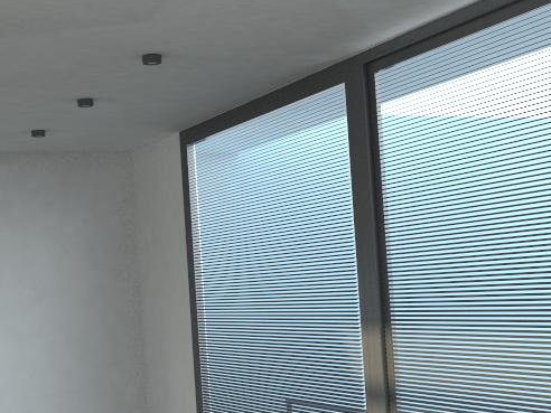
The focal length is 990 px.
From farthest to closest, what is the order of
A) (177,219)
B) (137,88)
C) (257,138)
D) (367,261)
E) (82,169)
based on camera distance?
(82,169)
(177,219)
(257,138)
(137,88)
(367,261)

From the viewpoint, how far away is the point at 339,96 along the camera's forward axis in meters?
4.59

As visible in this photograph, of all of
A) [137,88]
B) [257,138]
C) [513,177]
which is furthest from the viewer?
[257,138]

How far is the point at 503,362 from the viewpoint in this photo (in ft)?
11.9

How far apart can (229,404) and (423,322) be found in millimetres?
1922

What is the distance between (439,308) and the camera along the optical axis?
399cm

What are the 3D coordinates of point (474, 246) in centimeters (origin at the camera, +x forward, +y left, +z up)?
(375, -73, -15)

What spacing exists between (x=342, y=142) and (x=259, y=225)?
34.6 inches

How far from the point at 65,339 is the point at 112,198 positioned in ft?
3.40

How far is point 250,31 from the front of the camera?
390cm

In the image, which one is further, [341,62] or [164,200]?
[164,200]

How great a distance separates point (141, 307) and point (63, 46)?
10.7 ft

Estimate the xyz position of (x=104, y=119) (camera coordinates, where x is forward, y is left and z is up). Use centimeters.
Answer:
(555, 96, 49)

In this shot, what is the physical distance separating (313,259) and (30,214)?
8.39 feet

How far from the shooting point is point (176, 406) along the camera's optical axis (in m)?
6.35

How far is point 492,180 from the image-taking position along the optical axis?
371cm

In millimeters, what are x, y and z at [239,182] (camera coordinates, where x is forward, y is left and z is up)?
(5507, 203, 129)

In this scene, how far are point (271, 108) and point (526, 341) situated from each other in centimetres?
208

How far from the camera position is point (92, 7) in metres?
3.39

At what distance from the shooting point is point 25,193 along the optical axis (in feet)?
21.6

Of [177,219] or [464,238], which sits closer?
[464,238]

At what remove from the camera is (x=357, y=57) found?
14.5 feet

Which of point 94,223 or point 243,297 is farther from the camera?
point 94,223
